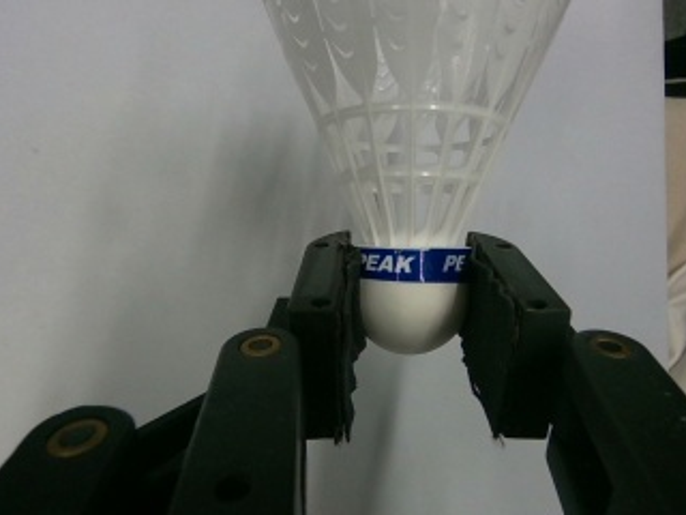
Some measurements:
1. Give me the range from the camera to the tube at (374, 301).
I don't see any tube in this image.
2. From the camera, how far is the white plastic shuttlecock at (414, 138)?
The camera is 8.1 cm from the white plastic shuttlecock at (414, 138).
